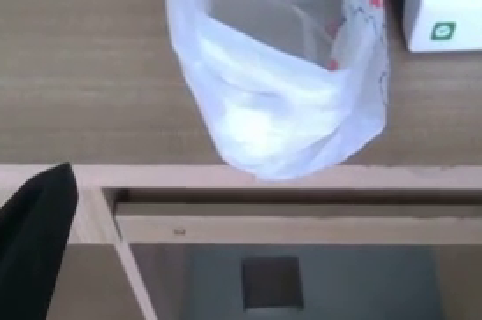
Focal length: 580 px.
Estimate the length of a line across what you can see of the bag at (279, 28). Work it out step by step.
Actual span ≈ 13.3 cm
Edge pixels: (169, 28), (386, 28)
Apparent span = 386 - 169 = 217 px
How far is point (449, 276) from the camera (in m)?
1.07
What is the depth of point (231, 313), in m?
1.09
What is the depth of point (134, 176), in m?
0.42
